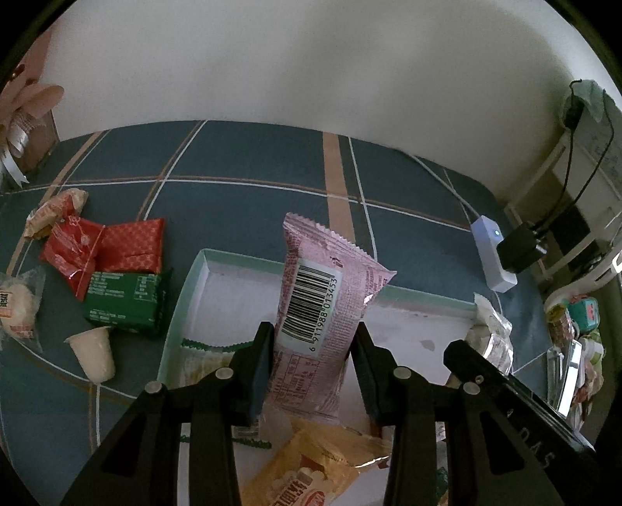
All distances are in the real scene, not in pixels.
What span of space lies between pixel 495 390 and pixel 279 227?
0.209m

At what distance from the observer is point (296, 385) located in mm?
102

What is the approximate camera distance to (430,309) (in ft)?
0.666

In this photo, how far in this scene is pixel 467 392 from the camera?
6.1 cm

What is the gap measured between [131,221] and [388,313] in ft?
0.868

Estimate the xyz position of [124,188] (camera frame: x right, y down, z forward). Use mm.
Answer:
(-219, -92, 205)

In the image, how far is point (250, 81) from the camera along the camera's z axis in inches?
10.24

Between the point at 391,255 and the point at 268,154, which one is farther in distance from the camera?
the point at 268,154

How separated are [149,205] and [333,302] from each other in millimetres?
219

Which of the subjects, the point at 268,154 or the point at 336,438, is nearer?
the point at 336,438

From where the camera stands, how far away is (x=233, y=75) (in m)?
0.248

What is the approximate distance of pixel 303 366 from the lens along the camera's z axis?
0.101 m

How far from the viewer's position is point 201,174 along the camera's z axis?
0.779ft

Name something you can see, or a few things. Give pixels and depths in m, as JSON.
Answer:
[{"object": "green-rimmed box", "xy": [189, 282], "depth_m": 0.151}, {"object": "plaid cloth", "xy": [253, 164], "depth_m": 0.262}, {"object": "pink barcode packet", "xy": [323, 296], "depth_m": 0.100}]

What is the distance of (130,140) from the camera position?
0.820ft

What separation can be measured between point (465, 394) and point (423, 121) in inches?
16.18

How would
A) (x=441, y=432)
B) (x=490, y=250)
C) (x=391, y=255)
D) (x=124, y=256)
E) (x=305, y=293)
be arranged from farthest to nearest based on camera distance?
(x=490, y=250) → (x=391, y=255) → (x=124, y=256) → (x=441, y=432) → (x=305, y=293)

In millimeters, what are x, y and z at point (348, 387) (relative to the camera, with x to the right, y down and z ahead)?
(28, 90, 161)
